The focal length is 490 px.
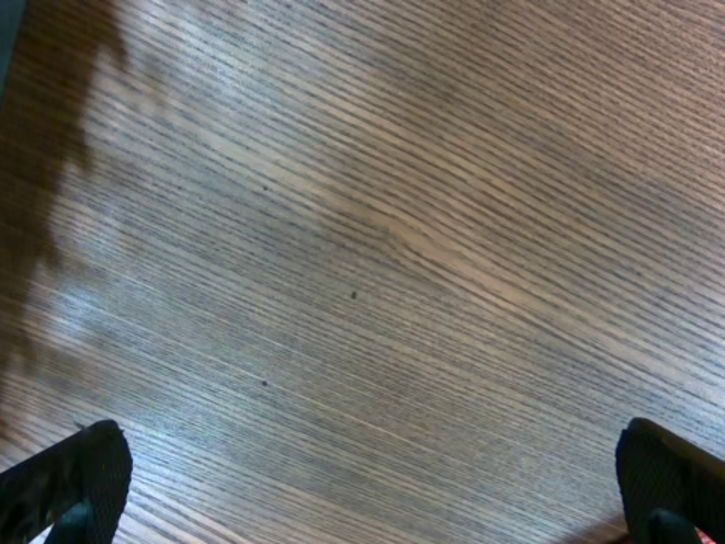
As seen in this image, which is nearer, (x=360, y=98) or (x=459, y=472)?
(x=360, y=98)

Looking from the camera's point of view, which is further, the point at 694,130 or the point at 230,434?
the point at 230,434

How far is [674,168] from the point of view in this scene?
0.478ft

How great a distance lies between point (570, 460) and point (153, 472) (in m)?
0.153

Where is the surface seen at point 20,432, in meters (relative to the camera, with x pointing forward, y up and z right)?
(0.189, -0.061, -0.131)

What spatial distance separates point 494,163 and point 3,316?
18.1 cm

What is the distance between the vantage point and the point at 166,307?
172 mm

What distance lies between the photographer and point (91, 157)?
0.165 m

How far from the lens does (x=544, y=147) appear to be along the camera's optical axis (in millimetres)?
149

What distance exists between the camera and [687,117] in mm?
143

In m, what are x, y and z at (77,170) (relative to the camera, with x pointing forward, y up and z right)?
(0.166, 0.034, -0.095)

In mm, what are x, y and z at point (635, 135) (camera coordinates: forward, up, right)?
(145, 41, 83)

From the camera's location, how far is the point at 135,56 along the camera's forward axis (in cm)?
15.7

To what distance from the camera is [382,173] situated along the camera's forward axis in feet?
0.510

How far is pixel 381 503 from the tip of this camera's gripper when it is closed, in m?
0.098

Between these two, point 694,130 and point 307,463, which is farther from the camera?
point 307,463

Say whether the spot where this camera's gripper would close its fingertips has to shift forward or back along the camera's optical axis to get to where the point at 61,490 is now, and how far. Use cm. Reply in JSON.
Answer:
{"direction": "back", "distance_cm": 1.9}

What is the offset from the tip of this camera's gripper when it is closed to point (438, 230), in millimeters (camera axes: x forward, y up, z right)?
(62, 47, 23)

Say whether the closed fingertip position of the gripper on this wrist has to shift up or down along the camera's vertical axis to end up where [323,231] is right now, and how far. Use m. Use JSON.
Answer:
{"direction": "up", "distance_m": 0.047}

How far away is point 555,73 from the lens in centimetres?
14.5

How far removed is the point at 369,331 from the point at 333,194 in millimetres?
47

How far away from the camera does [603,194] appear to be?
14.9 centimetres

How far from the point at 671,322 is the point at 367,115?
0.118 meters

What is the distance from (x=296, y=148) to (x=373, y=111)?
0.027 metres

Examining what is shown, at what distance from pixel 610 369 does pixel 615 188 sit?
5.9cm
